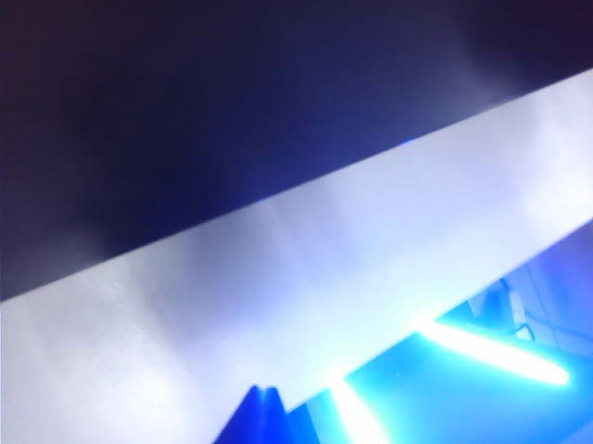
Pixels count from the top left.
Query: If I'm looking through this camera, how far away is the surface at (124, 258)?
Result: about 17.3 cm
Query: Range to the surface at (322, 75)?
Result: about 12.1 cm
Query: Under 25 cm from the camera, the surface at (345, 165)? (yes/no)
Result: yes
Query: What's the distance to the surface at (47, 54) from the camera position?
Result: about 10.5 cm
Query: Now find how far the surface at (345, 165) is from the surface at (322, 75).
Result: about 2.6 cm
